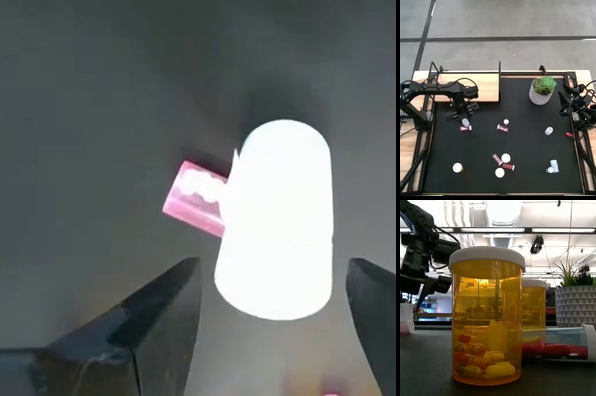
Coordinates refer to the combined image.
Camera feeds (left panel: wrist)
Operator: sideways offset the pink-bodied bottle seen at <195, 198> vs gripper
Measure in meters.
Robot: 0.028 meters to the left
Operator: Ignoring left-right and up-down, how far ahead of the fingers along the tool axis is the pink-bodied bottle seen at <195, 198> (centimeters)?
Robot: around 3.9 centimeters
